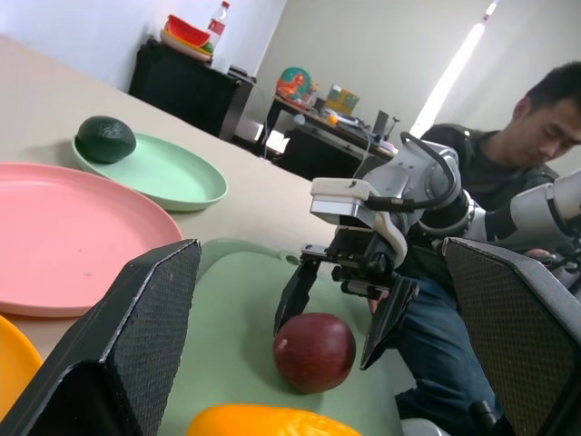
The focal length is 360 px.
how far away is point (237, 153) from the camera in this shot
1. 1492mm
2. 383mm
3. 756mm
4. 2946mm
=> 3. 756mm
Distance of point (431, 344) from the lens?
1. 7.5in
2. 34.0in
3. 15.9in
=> 2. 34.0in
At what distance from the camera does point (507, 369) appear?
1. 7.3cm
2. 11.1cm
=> 1. 7.3cm
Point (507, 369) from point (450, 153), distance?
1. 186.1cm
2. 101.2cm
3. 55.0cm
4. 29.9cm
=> 4. 29.9cm
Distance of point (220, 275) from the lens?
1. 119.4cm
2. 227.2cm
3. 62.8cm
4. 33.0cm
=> 4. 33.0cm
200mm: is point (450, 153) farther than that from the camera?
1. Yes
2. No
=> 1. Yes
